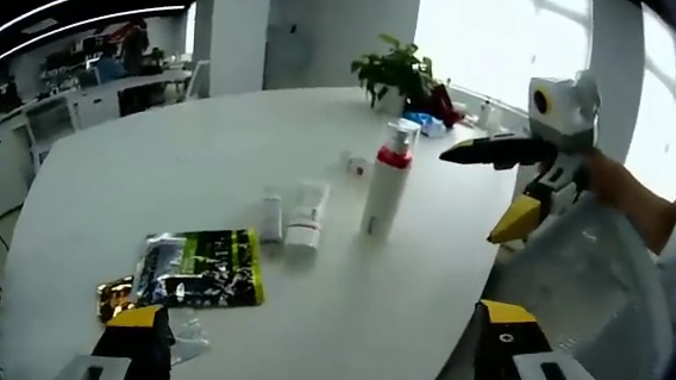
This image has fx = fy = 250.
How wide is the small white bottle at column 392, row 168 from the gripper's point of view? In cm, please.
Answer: Looks like 4.0 cm.
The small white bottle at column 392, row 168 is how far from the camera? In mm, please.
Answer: The camera is 280 mm from the small white bottle at column 392, row 168.
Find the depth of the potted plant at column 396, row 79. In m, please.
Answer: It's 0.928 m away.
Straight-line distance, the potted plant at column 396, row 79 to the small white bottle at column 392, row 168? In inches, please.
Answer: approx 32.0 in
